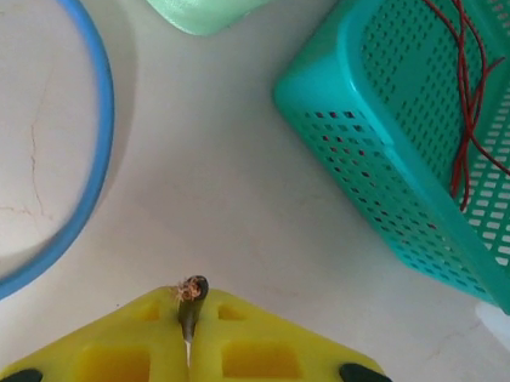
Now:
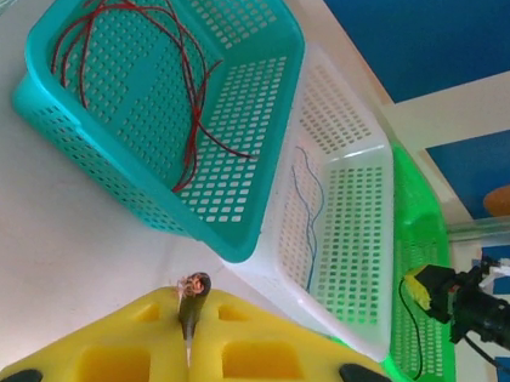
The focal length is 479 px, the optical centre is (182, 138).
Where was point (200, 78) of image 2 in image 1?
[476, 79]
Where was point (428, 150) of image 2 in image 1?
out of view
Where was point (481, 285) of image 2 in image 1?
out of view
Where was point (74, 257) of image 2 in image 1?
[319, 289]
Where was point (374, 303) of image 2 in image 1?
out of view
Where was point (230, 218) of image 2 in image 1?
out of view
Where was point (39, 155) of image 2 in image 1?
[294, 161]
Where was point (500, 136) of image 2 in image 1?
out of view
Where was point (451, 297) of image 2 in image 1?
out of view
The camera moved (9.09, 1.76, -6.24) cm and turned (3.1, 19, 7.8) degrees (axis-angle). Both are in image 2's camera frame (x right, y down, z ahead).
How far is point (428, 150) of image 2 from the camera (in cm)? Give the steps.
Same point in image 1: out of view, so can't triangulate
Depth by eye: about 81.9 cm
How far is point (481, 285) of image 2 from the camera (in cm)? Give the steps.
Same point in image 1: out of view, so can't triangulate
Depth by eye: about 69.0 cm
